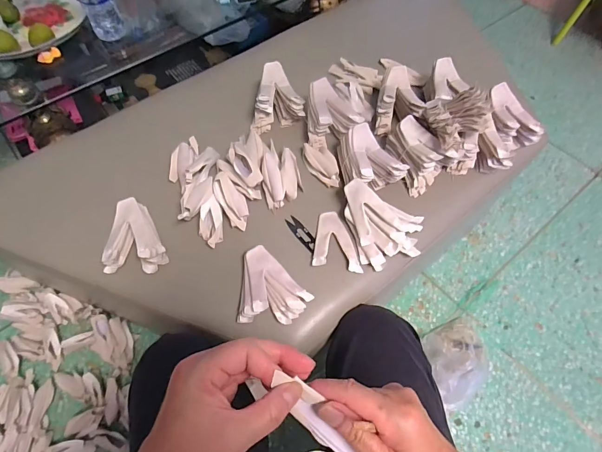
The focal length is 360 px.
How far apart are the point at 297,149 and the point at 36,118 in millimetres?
665

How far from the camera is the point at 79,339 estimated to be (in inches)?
33.36

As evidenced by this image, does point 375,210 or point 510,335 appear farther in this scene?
point 510,335

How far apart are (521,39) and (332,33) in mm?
1098

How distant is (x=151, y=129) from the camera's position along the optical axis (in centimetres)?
82.4

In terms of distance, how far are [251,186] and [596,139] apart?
1.31 m

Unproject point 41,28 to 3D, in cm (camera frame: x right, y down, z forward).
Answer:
(-54.3, -41.3, 76.2)

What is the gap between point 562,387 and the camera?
2.861 ft

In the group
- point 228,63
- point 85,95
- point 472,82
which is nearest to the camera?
point 472,82

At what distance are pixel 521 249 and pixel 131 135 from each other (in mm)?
1071

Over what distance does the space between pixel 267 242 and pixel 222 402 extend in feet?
1.29

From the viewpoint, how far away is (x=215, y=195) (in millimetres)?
637

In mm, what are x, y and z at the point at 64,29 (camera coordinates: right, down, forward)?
(-532, -441, 822)

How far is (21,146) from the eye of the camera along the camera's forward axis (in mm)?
1104

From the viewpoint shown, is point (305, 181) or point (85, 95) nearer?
point (305, 181)

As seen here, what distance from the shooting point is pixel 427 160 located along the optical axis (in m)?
0.63

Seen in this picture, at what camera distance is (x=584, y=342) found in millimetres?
931

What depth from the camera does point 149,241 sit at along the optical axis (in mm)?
581

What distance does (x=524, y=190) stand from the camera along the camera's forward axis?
115.2 cm

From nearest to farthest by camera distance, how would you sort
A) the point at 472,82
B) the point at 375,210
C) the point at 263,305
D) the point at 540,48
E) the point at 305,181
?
the point at 263,305 → the point at 375,210 → the point at 305,181 → the point at 472,82 → the point at 540,48

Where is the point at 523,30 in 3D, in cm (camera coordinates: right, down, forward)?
(95.6, -83.7, 156.7)

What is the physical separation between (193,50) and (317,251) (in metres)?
1.14

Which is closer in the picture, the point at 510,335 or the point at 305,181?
the point at 305,181
